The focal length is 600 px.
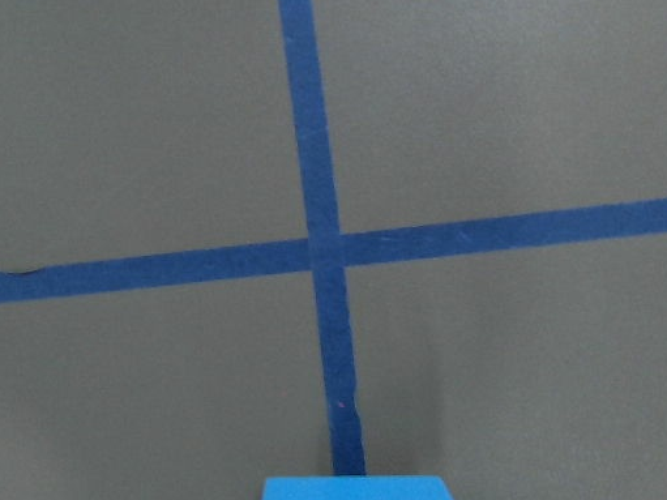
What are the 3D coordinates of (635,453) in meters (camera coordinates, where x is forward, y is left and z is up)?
(0.182, -0.090, -0.061)

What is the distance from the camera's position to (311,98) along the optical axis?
186 millimetres

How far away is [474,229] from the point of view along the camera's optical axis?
184mm

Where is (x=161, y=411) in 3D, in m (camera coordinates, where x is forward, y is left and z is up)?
(0.187, 0.054, -0.051)

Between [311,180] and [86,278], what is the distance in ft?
0.26

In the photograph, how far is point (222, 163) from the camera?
0.614 ft

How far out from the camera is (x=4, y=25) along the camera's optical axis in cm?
19.0

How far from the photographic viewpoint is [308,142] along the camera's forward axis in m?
0.19

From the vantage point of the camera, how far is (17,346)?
189mm

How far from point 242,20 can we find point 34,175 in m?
0.08

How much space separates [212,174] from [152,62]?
0.131 ft

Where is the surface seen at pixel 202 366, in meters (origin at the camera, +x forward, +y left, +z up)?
(0.186, 0.041, -0.036)

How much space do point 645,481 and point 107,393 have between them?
0.17 m

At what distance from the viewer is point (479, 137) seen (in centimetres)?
18.5

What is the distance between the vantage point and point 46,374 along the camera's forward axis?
18.8 centimetres

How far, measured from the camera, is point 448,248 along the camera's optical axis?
18.4 centimetres

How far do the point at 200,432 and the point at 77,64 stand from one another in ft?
0.40

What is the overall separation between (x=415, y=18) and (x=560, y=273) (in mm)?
88
